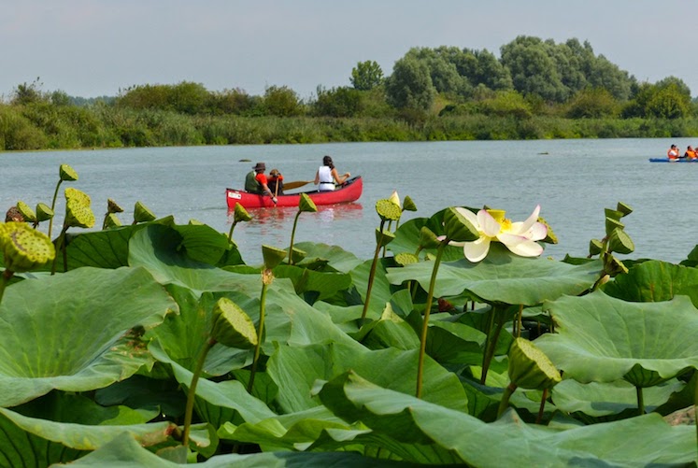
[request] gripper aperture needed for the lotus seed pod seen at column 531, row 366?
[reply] 0.10 m.
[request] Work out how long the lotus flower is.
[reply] 0.21 m.
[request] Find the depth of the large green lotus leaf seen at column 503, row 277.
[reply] 3.14 m.
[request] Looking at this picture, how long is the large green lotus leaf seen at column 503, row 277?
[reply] 0.46 m.
